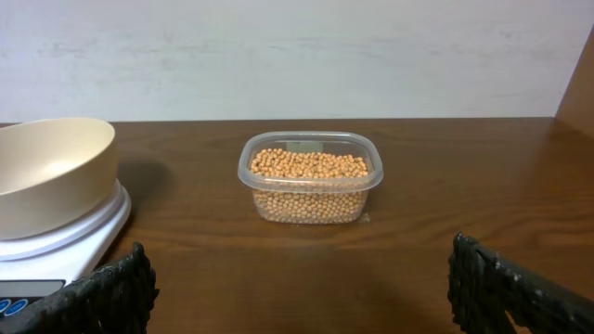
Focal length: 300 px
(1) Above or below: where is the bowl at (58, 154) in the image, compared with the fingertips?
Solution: Above
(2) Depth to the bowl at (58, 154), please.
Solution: 36.5 centimetres
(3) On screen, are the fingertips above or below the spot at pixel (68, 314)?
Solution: Above
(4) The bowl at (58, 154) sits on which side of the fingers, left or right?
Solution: Left
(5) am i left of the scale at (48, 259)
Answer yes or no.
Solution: No
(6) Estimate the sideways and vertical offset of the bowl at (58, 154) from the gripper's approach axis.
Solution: 29.0 centimetres left, then 6.8 centimetres down
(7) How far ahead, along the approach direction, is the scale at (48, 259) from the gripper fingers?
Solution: 14.5 centimetres
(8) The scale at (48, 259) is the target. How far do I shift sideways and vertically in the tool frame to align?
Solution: 23.2 centimetres left, then 12.6 centimetres down
